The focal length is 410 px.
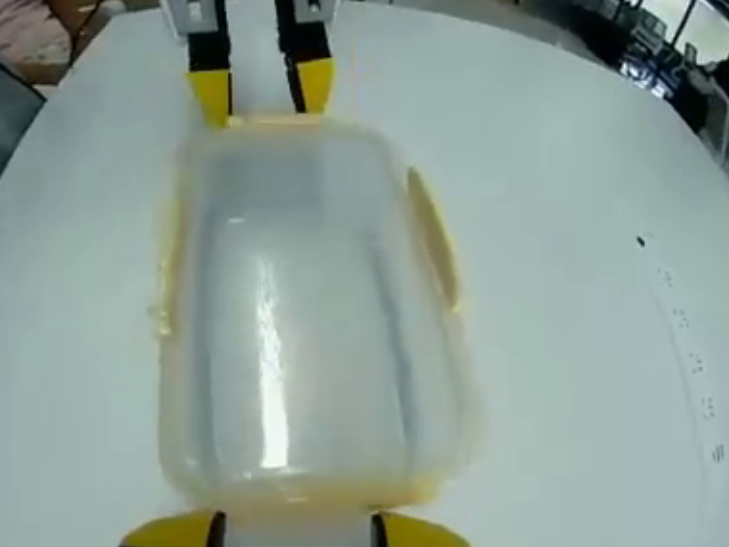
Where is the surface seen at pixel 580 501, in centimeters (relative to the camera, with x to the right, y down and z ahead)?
(13.5, 12.6, 18.6)

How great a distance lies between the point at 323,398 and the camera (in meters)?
0.184

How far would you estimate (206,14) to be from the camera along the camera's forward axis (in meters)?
0.172

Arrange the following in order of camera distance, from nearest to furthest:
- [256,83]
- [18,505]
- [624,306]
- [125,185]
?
[18,505] < [125,185] < [624,306] < [256,83]

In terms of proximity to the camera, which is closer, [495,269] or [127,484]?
[127,484]

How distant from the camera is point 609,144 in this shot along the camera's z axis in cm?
43.9

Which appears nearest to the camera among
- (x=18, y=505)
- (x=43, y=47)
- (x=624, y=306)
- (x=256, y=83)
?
(x=18, y=505)

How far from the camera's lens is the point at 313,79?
0.697 feet

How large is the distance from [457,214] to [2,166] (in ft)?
1.336

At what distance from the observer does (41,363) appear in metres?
0.168

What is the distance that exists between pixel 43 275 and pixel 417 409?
242mm

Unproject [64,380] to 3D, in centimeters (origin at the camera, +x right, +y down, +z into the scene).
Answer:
(-15.9, 5.5, 16.6)

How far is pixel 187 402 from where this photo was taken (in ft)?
0.570

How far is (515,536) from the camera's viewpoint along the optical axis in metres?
0.170

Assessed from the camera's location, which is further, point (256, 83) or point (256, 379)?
point (256, 83)

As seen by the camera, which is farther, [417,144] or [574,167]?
[574,167]

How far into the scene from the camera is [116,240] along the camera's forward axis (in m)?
0.222

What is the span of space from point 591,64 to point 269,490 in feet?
3.041

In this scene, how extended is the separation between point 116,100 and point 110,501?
13.79 inches

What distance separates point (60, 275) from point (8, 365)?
6.7 centimetres

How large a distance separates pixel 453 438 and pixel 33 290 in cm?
26.6

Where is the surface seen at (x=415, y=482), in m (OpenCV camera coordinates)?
(0.028, 0.098, 0.174)

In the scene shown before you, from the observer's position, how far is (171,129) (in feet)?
0.957
